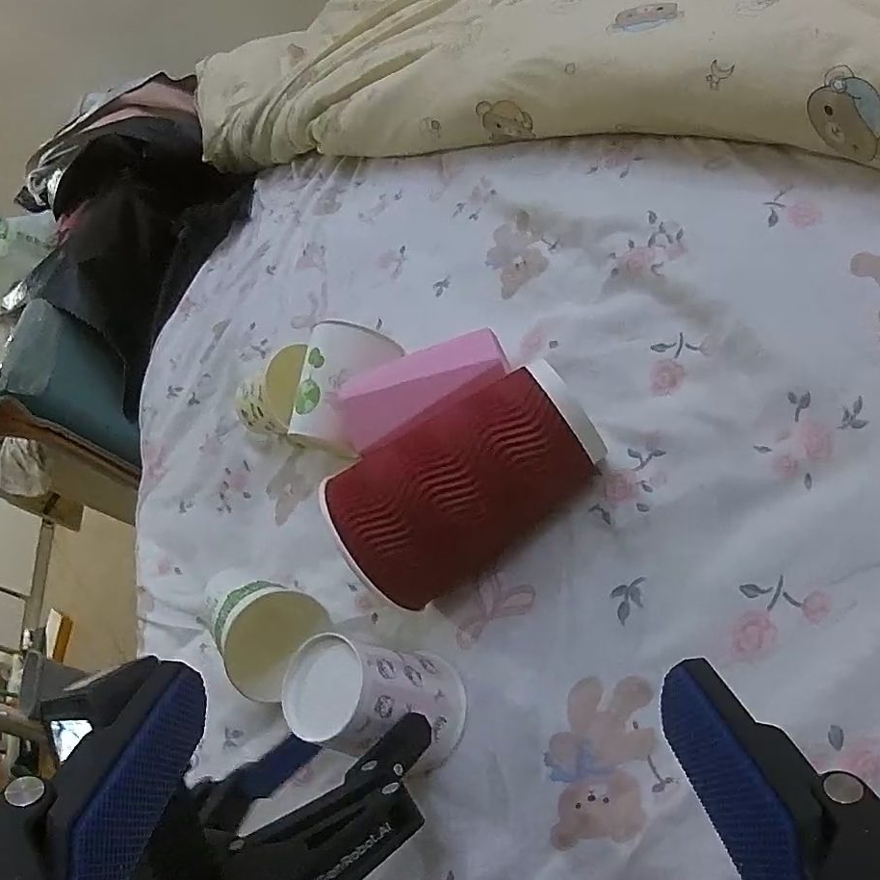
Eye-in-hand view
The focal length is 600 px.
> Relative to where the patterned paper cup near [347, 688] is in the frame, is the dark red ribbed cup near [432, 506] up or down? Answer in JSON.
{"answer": "up"}
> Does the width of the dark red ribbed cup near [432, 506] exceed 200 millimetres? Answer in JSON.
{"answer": false}
